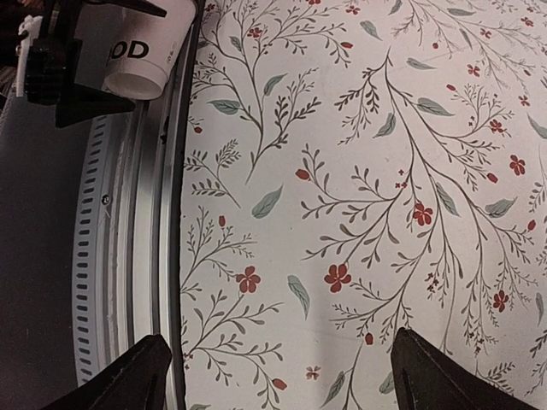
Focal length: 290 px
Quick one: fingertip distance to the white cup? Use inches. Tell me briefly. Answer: The distance from the fingertips to the white cup is 10.1 inches.
